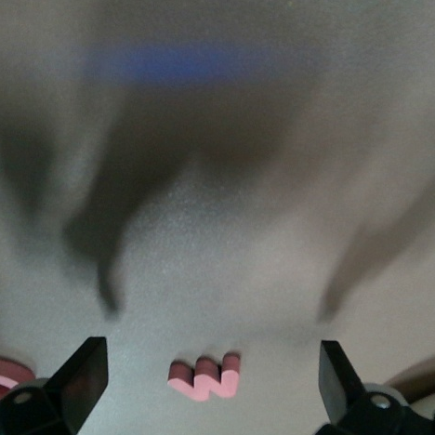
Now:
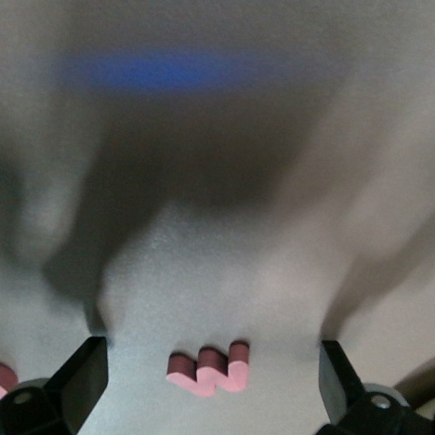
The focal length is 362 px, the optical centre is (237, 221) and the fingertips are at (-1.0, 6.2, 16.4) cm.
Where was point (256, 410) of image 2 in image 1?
[245, 415]
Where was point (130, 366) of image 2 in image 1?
[135, 371]
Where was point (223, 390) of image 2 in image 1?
[216, 396]
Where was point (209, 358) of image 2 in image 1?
[205, 367]
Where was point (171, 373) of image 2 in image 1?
[171, 378]
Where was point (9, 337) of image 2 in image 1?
[32, 340]
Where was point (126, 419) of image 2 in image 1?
[128, 420]
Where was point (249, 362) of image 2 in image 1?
[240, 371]
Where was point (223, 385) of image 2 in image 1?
[216, 391]
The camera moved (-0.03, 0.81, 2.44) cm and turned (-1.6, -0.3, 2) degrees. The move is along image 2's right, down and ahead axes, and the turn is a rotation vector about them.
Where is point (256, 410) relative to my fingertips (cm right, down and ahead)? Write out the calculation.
Same point in image 1: (245, 415)
Lens distortion: small
Corrected for the turn = (245, 415) rotated by (1.6, 0.3, -2) degrees = (253, 402)
Parallax in y = 402 - 410 = -8 px, too small to triangulate
Estimated depth ~ 18.9 cm
Right of the camera = (x - centre x) * depth / focal length = (256 - 237) * 18.9 / 362 = 1.0 cm
Down from the camera = (y - centre y) * depth / focal length = (410 - 221) * 18.9 / 362 = 9.9 cm
Offset = (right, down, depth) - fingertips = (1.0, 9.9, 18.9) - (-1.0, 6.2, 16.4) = (2.0, 3.7, 2.5) cm
Between the fingers? no
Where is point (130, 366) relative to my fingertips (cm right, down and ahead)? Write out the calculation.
Same point in image 1: (135, 371)
Lens distortion: small
Corrected for the turn = (135, 371) rotated by (1.6, 0.3, -2) degrees = (143, 362)
Parallax in x = 143 - 130 = 13 px
Pixels from centre = 143 - 237 = -94 px
Depth = (focal length * move right - pixels from centre * move ahead) / parallax = (362 * (-0.03) - (-94) * 2.44) / 13 = (-10.86 - (-229.36)) / 13 = 218.5 / 13 = 16.8 cm
Right of the camera = (x - centre x) * depth / focal length = (130 - 237) * 16.8 / 362 = -5.0 cm
Down from the camera = (y - centre y) * depth / focal length = (366 - 221) * 16.8 / 362 = 6.7 cm
Offset = (right, down, depth) - fingertips = (-5.0, 6.7, 16.8) - (-1.0, 6.2, 16.4) = (-4.0, 0.5, 0.4) cm
Between the fingers? maybe
